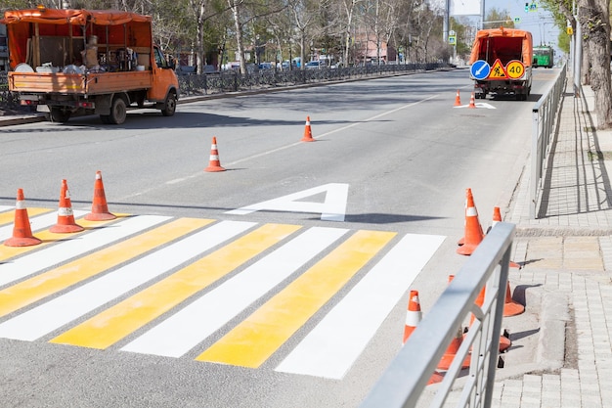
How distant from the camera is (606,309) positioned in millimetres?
6516

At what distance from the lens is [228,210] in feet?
36.3

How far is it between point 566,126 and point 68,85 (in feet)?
45.0

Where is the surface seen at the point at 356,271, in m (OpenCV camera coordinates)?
(0.49, 0.65, 7.99)

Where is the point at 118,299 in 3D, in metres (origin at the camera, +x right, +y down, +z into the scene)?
(-1.59, 0.81, 7.03)

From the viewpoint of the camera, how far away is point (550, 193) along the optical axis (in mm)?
11766

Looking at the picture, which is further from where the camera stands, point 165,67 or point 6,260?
point 165,67

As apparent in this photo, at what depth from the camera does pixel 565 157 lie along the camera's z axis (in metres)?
15.8

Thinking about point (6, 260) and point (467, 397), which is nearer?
point (467, 397)

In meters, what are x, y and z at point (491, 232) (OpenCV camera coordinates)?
(0.60, 0.09, 2.70)

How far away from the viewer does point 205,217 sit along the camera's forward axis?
10.6 metres

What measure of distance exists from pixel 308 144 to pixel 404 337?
1368cm

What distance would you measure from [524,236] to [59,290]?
201 inches

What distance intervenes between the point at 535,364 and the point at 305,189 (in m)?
7.72

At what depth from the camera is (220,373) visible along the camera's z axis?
5.36m

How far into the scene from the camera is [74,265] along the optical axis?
26.8ft

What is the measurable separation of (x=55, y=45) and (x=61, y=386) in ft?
72.3

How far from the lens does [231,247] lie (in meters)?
8.97

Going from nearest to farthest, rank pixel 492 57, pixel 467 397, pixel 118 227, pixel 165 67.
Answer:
pixel 467 397, pixel 118 227, pixel 165 67, pixel 492 57

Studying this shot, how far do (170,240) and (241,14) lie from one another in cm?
6124

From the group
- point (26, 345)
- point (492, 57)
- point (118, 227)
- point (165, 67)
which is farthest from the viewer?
point (492, 57)

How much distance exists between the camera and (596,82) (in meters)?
21.9

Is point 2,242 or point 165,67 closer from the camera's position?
point 2,242
